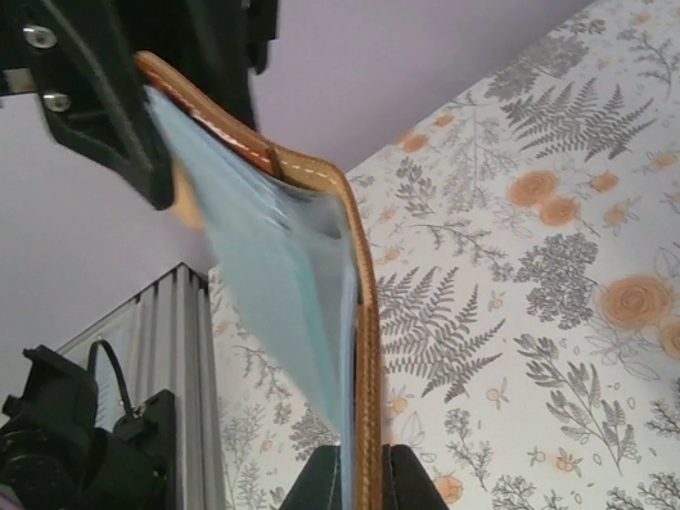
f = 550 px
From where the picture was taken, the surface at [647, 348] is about 30.9 cm away.
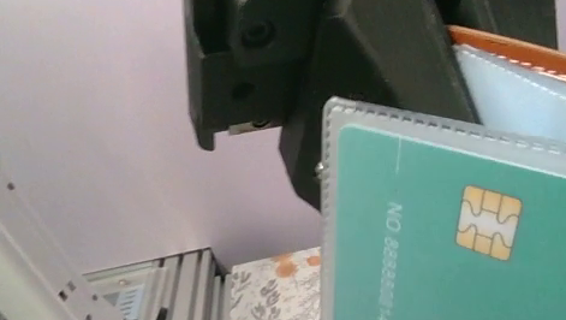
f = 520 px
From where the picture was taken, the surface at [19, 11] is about 59.1 cm away.
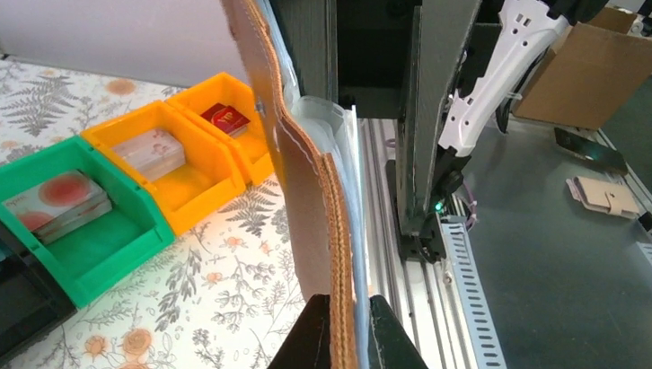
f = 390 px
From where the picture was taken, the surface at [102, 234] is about 50.0 cm away.
